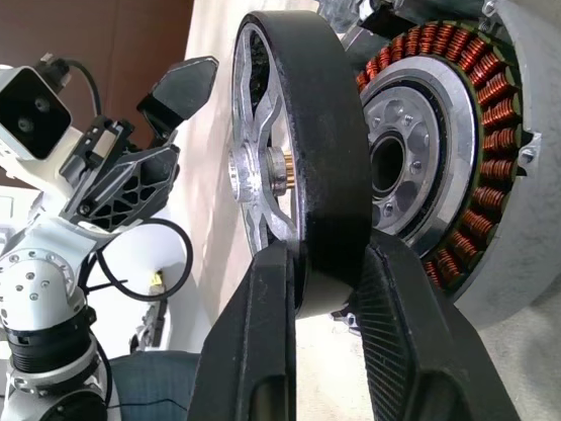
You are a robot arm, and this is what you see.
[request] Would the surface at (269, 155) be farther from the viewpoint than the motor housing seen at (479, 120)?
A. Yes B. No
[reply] A
